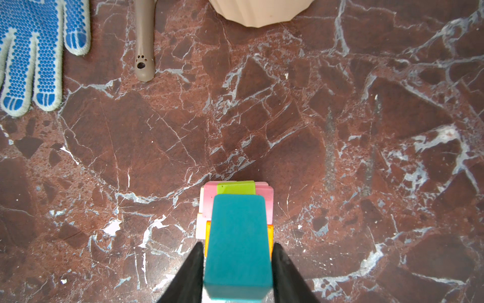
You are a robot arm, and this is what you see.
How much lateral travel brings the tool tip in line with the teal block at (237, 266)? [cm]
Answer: 0.2 to the right
